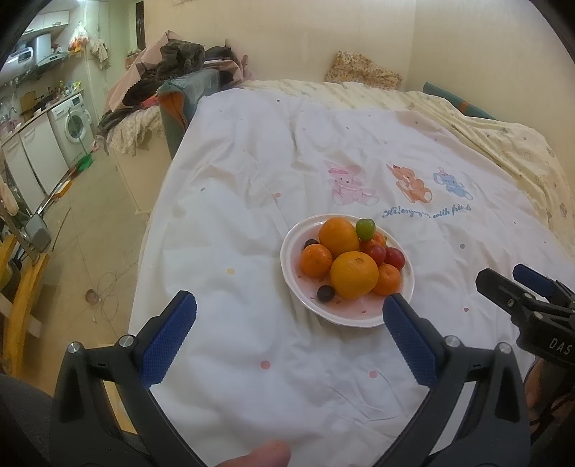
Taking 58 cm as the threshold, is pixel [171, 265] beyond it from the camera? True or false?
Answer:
false
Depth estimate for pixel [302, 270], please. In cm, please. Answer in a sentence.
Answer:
The camera sees pixel [302, 270] at a depth of 30.0 cm.
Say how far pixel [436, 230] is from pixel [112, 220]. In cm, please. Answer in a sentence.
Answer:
The segment joining pixel [436, 230] and pixel [112, 220] has a length of 149.5 cm.
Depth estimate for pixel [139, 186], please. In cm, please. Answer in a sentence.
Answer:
The range from the camera to pixel [139, 186] is 76.7 cm.
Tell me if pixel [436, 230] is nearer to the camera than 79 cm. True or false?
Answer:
true
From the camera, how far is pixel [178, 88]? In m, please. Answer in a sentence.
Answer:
Pixel [178, 88] appears at a camera distance of 0.365 m.
